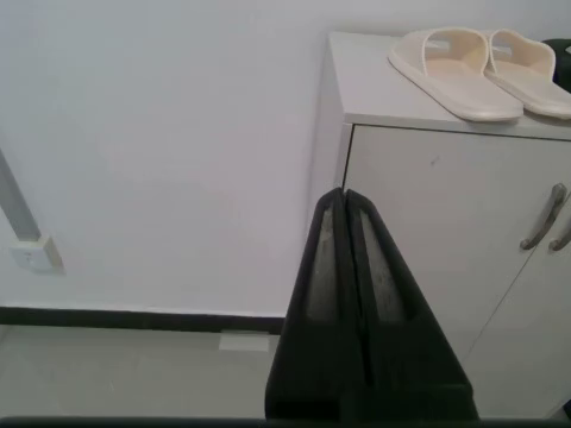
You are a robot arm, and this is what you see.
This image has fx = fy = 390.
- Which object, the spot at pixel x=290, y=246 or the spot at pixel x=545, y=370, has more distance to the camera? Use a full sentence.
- Of the spot at pixel x=290, y=246 and the spot at pixel x=545, y=370, the camera is farther from the spot at pixel x=290, y=246.
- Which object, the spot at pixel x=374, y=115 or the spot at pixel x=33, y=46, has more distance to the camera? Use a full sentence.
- Of the spot at pixel x=374, y=115 and the spot at pixel x=33, y=46, the camera is farther from the spot at pixel x=33, y=46.
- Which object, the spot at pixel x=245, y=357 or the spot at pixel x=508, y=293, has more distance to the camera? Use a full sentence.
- Of the spot at pixel x=245, y=357 and the spot at pixel x=508, y=293, the camera is farther from the spot at pixel x=245, y=357.
